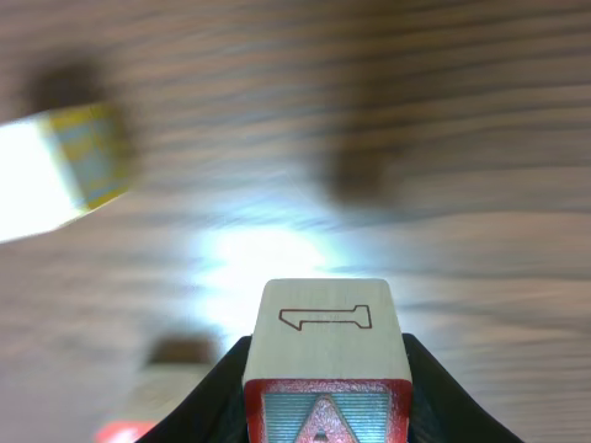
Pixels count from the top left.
Operator: Compute the depth difference, the spot at (168, 272) minus the spot at (248, 84). [cm] Tell me briefly.
Robot: 3.1 cm behind.
Operator: From this vantage point, how far off is the spot at (276, 309), in cm? Answer in a sentence.
Robot: I'd estimate 8.4 cm.
Operator: How much distance separates the camera from the spot at (42, 28), in cm? Tell me briefly.
Robot: Roughly 12.7 cm from the viewpoint.
Operator: What depth would a depth sensor at the camera report for the spot at (558, 334), in cm? Tell me briefly.
Robot: About 13.8 cm.
